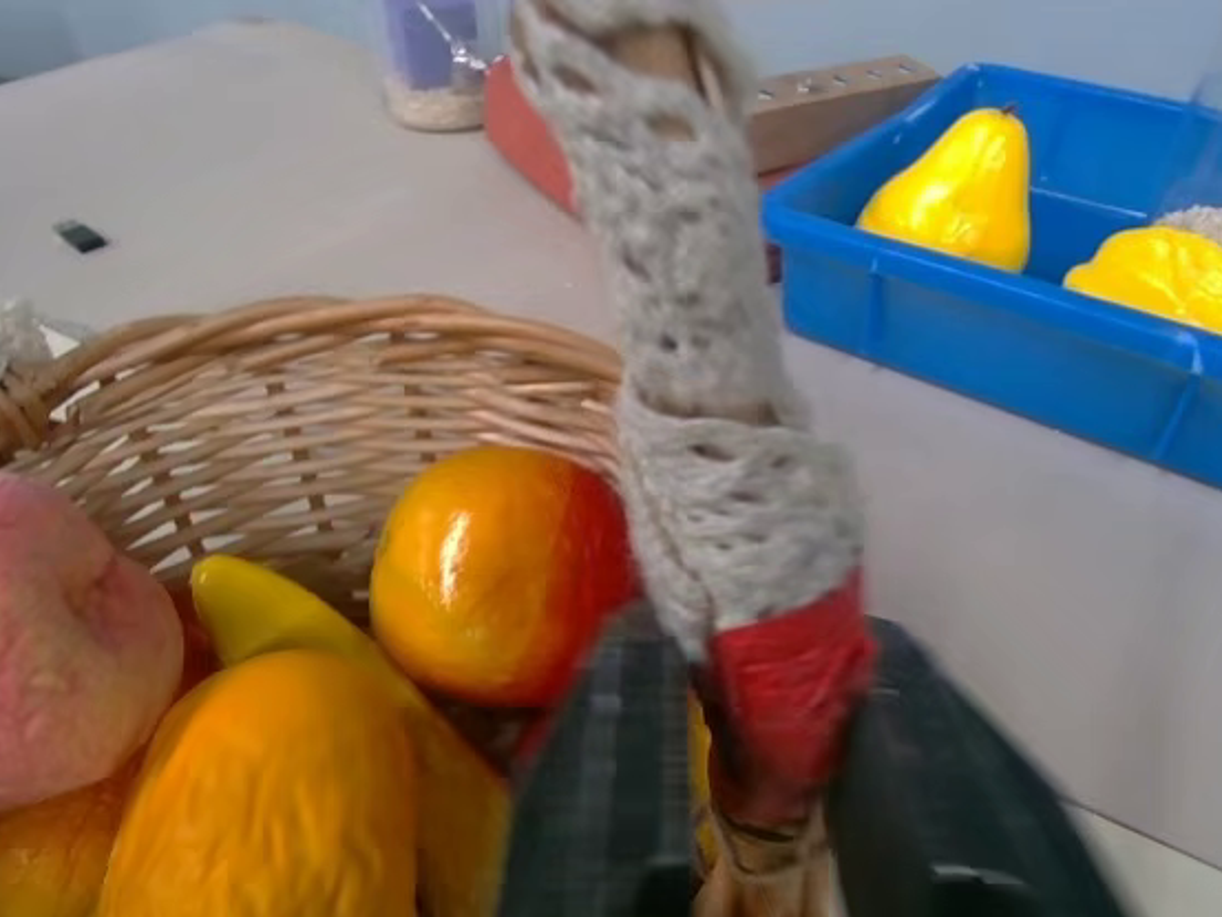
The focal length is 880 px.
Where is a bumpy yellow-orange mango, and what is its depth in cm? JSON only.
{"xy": [257, 907], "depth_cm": 12.9}
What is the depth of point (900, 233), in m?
0.36
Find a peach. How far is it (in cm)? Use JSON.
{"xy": [80, 628], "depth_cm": 15.1}
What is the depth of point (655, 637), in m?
0.08
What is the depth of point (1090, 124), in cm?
44.9
